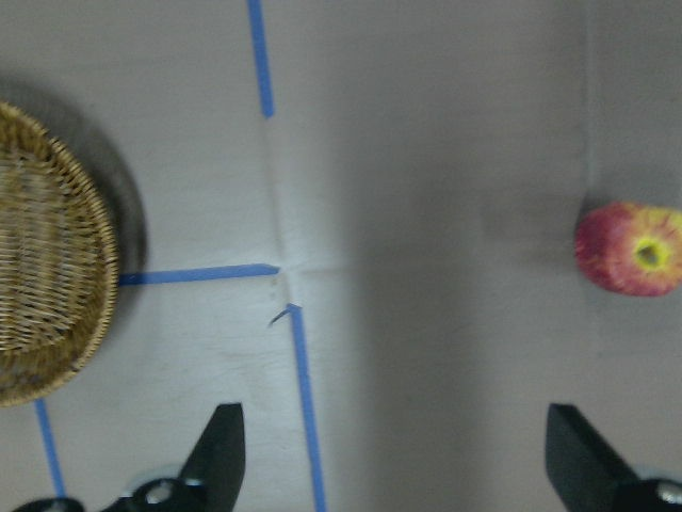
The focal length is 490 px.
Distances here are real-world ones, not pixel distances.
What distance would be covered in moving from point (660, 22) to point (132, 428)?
0.527 m

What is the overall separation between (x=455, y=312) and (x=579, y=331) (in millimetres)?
100

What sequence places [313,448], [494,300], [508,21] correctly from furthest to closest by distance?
[313,448] → [494,300] → [508,21]

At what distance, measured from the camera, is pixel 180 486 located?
0.350 feet

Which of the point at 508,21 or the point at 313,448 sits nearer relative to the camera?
the point at 508,21

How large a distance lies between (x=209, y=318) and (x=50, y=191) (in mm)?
159

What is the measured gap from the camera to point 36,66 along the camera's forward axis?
0.379 m

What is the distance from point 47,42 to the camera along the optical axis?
0.376 m

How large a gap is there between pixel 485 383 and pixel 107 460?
0.337m

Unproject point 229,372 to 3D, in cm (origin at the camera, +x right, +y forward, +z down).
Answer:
(-9.7, 41.8, 9.7)

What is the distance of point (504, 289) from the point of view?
393mm

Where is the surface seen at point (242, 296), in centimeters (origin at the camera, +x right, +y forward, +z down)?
(-8.3, 40.5, 3.1)

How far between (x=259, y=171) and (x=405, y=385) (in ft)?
0.694

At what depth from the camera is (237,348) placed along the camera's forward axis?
0.413m

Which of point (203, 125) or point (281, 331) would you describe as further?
point (281, 331)

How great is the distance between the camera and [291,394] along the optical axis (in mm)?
418

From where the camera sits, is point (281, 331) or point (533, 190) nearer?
point (533, 190)

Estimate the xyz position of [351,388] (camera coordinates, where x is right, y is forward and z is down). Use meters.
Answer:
(0.006, 0.415, 0.110)

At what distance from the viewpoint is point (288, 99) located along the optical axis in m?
0.376

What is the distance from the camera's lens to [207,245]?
15.70 inches

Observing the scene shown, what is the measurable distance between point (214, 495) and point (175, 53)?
0.346m

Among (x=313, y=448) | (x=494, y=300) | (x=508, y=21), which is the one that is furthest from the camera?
(x=313, y=448)

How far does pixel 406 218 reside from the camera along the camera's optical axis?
0.387 m
